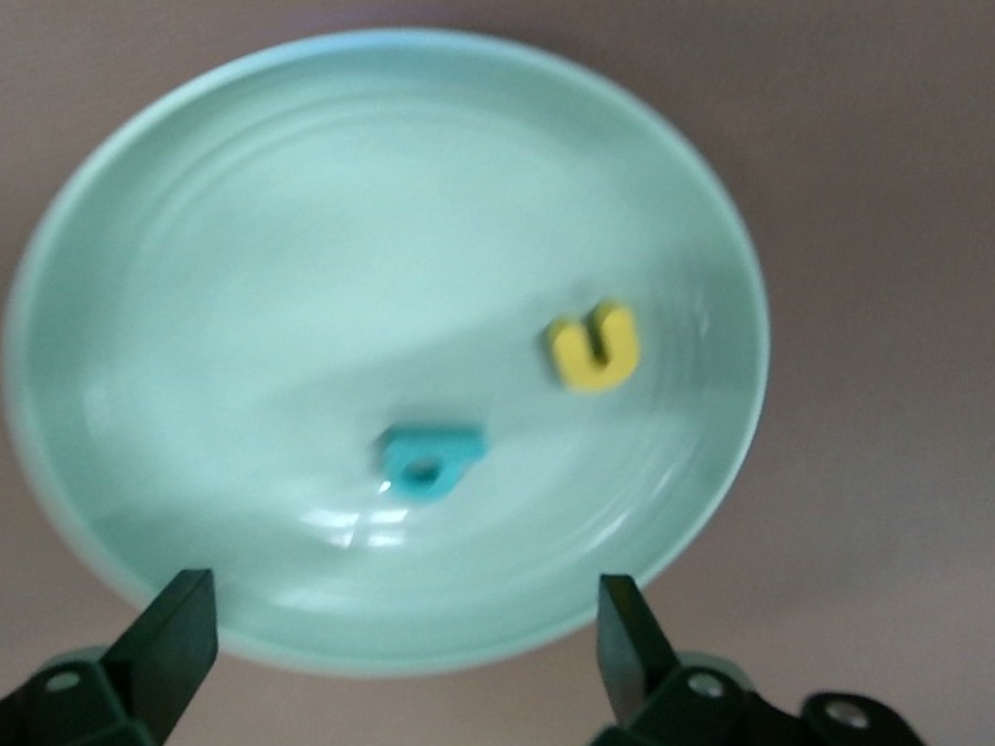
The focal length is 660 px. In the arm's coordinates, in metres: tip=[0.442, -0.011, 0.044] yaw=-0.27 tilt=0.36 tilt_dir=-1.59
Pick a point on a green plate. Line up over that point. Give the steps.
Green plate: pixel (248, 245)
Where the gripper would land: (405, 474)
Offset right in the image ≈ -0.038 m
Offset up in the image ≈ 0.074 m
Image right, in the arm's axes = (cos(yaw), sin(yaw)) = (cos(-0.27), sin(-0.27)) = (0.964, -0.267)
Image up, in the arm's axes = (-sin(yaw), cos(yaw)) = (0.267, 0.964)
Move = offset right × image right + offset up × image up = -0.038 × (0.964, -0.267) + 0.074 × (0.267, 0.964) = (-0.017, 0.081) m
Target = tip + move = (0.442, -0.011) + (-0.017, 0.081) = (0.425, 0.070) m
Distance to move = √((-0.017)² + 0.081²) = 0.083 m
Lined up already (within 0.02 m)? 0.083 ≥ 0.02, so no
